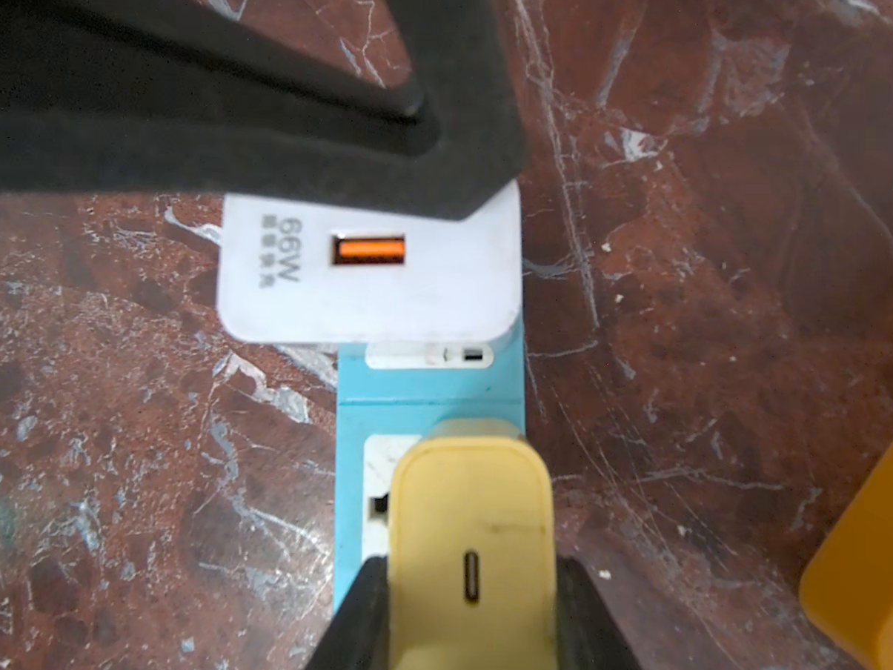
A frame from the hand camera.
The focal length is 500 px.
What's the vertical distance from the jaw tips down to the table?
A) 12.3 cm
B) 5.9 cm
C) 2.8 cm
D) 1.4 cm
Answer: B
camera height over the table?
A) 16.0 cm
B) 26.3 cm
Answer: A
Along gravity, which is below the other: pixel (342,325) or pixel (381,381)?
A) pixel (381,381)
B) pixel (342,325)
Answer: A
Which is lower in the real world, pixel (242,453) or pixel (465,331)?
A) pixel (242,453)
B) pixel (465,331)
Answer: A
